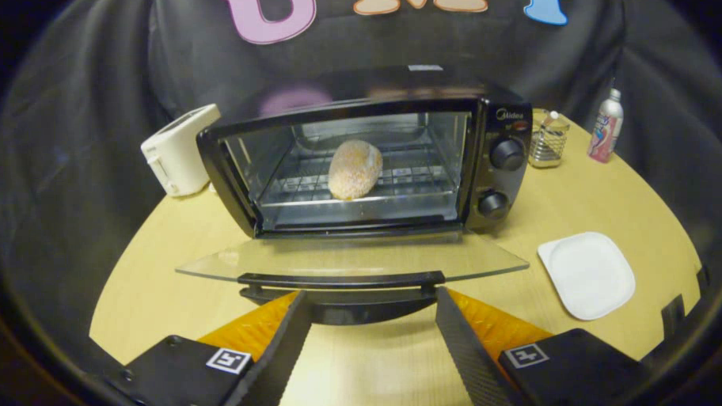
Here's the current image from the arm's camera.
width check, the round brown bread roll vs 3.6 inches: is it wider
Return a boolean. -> False
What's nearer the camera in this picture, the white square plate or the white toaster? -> The white square plate.
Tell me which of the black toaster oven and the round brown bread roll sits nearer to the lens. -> The black toaster oven.
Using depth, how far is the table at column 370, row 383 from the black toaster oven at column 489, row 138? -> About 12.0 inches.
